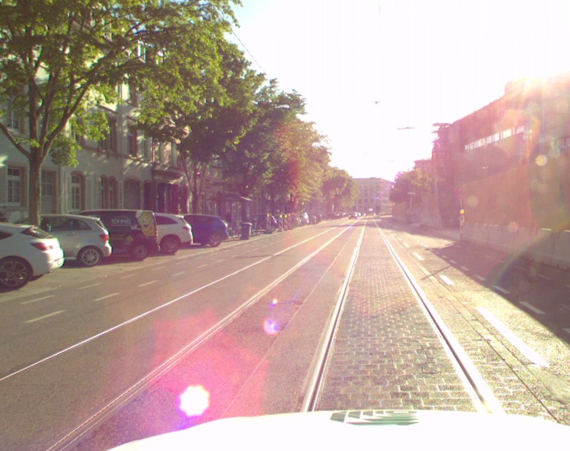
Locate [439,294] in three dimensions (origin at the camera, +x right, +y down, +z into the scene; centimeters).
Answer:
(288, 124, 937)

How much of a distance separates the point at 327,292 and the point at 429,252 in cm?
1037

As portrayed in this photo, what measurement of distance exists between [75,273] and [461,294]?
10893 mm

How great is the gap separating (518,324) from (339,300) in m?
3.27

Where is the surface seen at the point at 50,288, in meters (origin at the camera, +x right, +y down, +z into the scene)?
(-5.19, 1.41, 13.18)

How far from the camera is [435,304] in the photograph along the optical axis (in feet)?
27.2

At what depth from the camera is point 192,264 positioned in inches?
693

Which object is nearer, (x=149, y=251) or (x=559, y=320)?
(x=559, y=320)

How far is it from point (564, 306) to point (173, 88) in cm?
1205

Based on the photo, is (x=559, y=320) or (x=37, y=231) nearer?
(x=559, y=320)

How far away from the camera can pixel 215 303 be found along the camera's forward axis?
30.3 ft

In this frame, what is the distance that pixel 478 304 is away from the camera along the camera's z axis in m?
8.16

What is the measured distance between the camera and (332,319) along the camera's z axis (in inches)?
295

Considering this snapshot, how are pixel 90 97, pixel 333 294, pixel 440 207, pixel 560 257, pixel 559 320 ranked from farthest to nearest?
1. pixel 440 207
2. pixel 90 97
3. pixel 560 257
4. pixel 333 294
5. pixel 559 320

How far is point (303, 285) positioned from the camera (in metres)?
11.1

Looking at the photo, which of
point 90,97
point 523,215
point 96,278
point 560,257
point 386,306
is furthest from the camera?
point 90,97

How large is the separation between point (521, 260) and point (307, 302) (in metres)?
9.66

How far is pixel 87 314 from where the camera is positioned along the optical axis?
894 centimetres

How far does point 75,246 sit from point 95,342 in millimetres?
11407

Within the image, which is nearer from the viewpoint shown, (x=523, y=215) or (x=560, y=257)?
(x=560, y=257)

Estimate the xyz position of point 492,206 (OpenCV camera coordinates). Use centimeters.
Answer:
(871, -78, 2085)

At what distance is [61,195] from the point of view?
2606 centimetres

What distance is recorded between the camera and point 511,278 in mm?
11321
